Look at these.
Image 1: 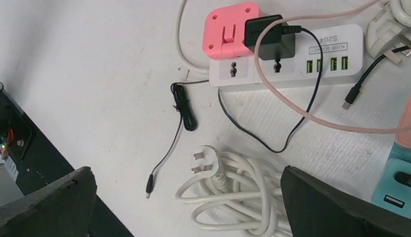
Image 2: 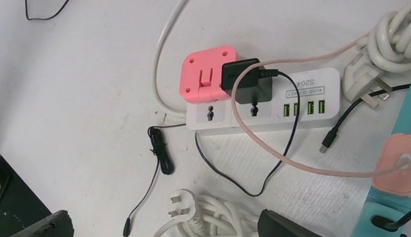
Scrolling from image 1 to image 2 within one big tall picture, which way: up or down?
up
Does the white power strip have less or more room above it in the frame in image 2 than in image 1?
more
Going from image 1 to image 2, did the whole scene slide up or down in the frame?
down
